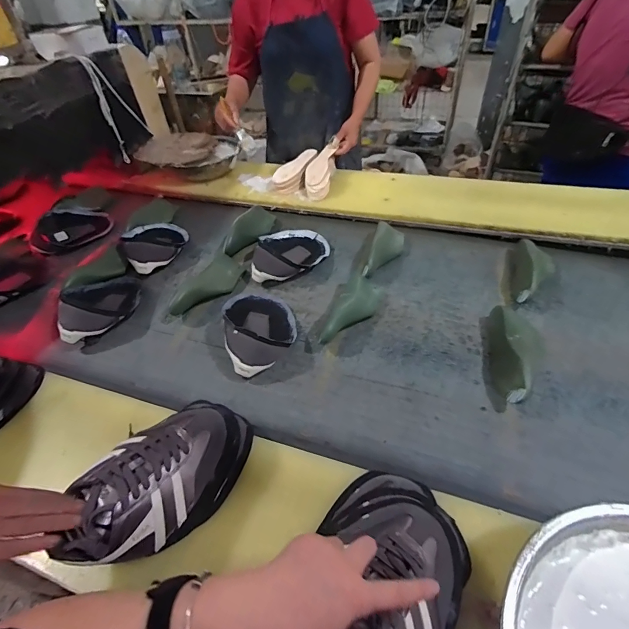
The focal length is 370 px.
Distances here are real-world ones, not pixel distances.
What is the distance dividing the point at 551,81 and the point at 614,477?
6.273 feet

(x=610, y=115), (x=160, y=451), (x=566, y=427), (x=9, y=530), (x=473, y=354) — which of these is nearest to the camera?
(x=9, y=530)

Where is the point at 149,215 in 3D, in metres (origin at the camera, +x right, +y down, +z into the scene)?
(-0.537, -0.324, 1.207)

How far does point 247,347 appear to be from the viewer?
2.428ft

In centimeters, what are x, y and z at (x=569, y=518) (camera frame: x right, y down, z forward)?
(29.2, 23.5, 42.8)

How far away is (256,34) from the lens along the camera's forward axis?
1204mm

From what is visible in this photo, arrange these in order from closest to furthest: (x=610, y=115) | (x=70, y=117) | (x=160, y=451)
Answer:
1. (x=160, y=451)
2. (x=70, y=117)
3. (x=610, y=115)

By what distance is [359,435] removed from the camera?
66.3cm

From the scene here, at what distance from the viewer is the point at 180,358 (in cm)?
82.8

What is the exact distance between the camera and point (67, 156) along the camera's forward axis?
3.697 feet

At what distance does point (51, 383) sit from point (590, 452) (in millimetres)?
994

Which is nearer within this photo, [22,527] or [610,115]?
[22,527]

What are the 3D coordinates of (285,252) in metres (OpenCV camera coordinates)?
(-0.079, -0.173, 1.025)

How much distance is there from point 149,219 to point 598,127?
4.931 feet

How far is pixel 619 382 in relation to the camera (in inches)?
28.99

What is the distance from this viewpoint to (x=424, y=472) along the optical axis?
606mm

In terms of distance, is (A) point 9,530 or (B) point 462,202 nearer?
(A) point 9,530

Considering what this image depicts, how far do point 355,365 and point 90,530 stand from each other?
520 millimetres

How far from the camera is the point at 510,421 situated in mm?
688

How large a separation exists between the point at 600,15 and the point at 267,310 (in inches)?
54.30

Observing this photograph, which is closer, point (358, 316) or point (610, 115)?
point (358, 316)

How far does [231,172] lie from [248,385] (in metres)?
0.940

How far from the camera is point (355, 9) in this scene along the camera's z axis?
3.806ft
